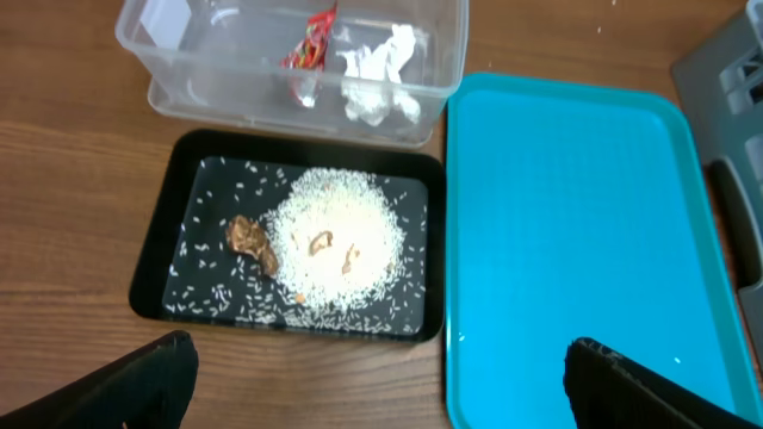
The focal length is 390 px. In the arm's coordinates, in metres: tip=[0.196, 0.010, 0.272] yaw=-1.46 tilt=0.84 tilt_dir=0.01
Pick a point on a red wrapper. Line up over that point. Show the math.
Red wrapper: at (305, 58)
Going straight down, the gripper lands at: (348, 364)
Error right in the picture: about -0.060 m
Error up in the picture: about 0.305 m
Picture right, in the arm's axes = (cos(yaw), sin(yaw)) = (cos(-1.46), sin(-1.46)) = (0.111, -0.994)
Picture up, in the arm's axes = (-sin(yaw), cos(yaw)) = (0.994, 0.111)
Move = error right * picture right + error up * picture up = -0.060 * (0.111, -0.994) + 0.305 * (0.994, 0.111) = (0.297, 0.093) m
Goal = tip + move = (0.196, 0.010) + (0.297, 0.093) = (0.493, 0.103) m
Distance to move = sqrt(0.297^2 + 0.093^2) = 0.311 m
Lined up already (within 0.02 m)? 0.311 >= 0.02, so no
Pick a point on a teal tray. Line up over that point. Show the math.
Teal tray: at (584, 256)
Going straight down, the gripper lands at: (348, 364)
Error right in the picture: about 0.247 m
Error up in the picture: about 0.108 m
Picture right, in the arm's axes = (cos(yaw), sin(yaw)) = (cos(-1.46), sin(-1.46)) = (0.111, -0.994)
Picture up, in the arm's axes = (-sin(yaw), cos(yaw)) = (0.994, 0.111)
Move = error right * picture right + error up * picture up = 0.247 * (0.111, -0.994) + 0.108 * (0.994, 0.111) = (0.135, -0.234) m
Goal = tip + move = (0.196, 0.010) + (0.135, -0.234) = (0.331, -0.224) m
Distance to move = sqrt(0.135^2 + (-0.234)^2) = 0.270 m
Lined up already (within 0.02 m)? 0.270 >= 0.02, so no
